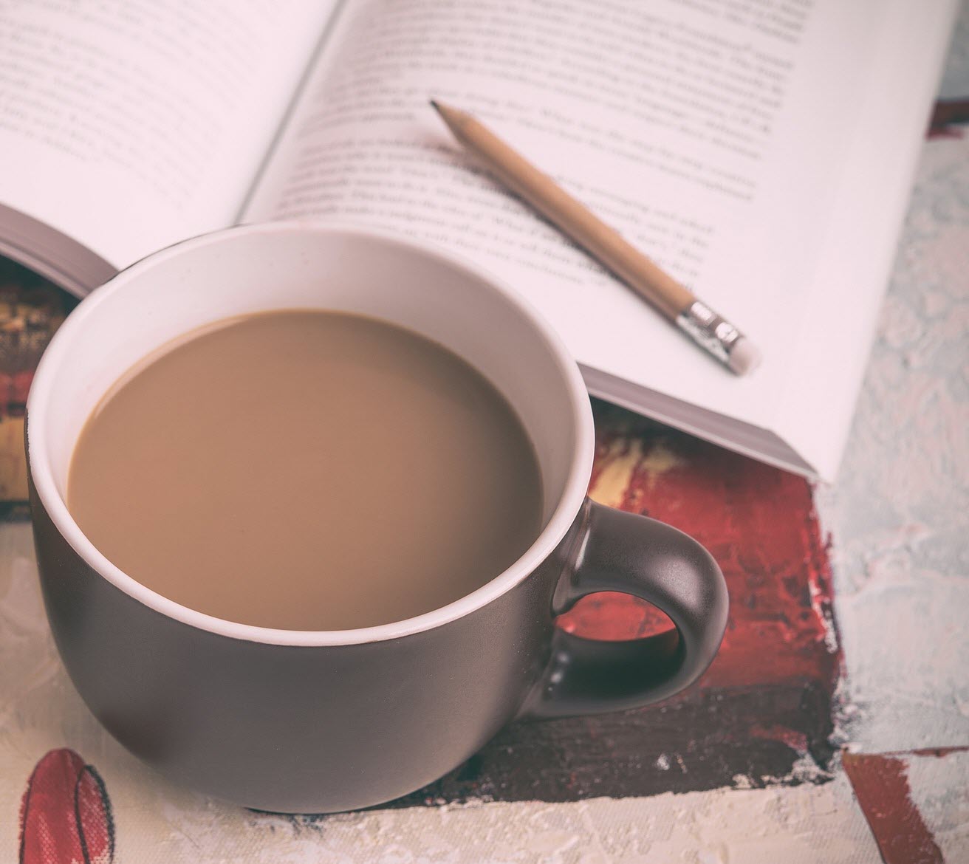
(1) please estimate depth for the white rim of mug @ column 295, row 636
Solution: 26.3 cm
(2) Jaw opening for the white rim of mug @ column 295, row 636?
Solution: 10.2 cm
(3) What distance is the mug handle @ column 651, row 581 from the camera at?
Solution: 29.2 cm
